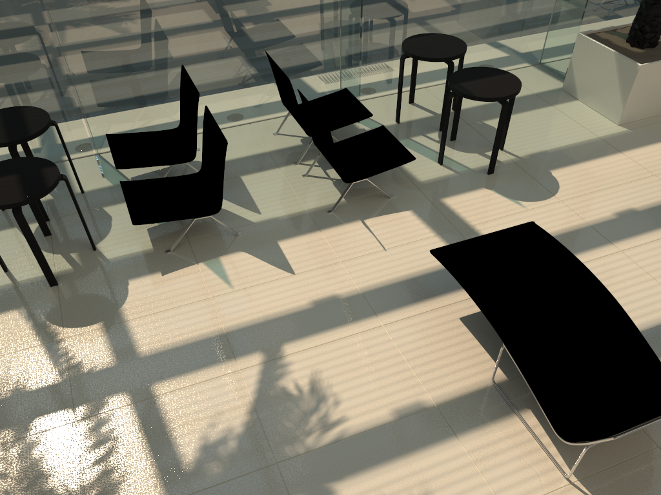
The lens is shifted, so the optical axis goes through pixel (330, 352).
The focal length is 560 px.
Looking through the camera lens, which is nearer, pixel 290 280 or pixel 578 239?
pixel 290 280

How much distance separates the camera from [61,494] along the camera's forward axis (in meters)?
3.39

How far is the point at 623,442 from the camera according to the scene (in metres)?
3.58

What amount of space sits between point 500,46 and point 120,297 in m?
5.63

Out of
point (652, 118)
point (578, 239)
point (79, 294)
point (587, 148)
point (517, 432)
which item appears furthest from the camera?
point (652, 118)

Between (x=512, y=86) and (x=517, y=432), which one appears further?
(x=512, y=86)

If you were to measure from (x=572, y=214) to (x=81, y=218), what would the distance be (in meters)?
4.35

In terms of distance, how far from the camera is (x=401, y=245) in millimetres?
4943

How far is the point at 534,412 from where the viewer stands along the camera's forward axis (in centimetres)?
374

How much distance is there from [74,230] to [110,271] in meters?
0.75

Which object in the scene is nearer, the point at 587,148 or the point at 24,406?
the point at 24,406

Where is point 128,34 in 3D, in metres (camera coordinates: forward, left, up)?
(5.36, 1.93, 3.03)

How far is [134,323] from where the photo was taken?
14.3 ft

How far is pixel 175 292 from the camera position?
4568mm

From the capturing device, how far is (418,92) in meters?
6.90

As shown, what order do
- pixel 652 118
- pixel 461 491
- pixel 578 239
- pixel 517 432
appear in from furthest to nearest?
pixel 652 118 → pixel 578 239 → pixel 517 432 → pixel 461 491

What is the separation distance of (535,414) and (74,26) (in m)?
5.22

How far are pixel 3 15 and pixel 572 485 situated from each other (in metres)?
5.90

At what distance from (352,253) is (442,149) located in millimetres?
1714

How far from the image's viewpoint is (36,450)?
3.60 meters

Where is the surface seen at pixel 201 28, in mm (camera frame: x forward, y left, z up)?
(5565, 1280, 3203)

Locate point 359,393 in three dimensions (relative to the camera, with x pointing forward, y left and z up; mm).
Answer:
(3867, -202, -285)

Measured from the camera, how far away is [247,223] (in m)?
5.17
